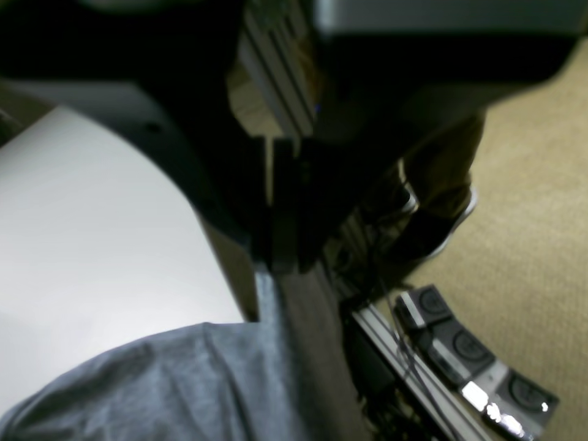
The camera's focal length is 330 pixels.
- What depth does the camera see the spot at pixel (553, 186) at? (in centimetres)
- 95.7 cm.
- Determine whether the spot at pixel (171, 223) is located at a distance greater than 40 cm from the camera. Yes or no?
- No.
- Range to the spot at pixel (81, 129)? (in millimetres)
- 580 mm.
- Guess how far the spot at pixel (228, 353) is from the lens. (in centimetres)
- 19.9 cm.
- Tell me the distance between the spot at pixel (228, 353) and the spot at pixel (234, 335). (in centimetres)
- 1.1 cm.
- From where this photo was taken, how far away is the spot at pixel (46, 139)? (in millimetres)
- 622 mm.
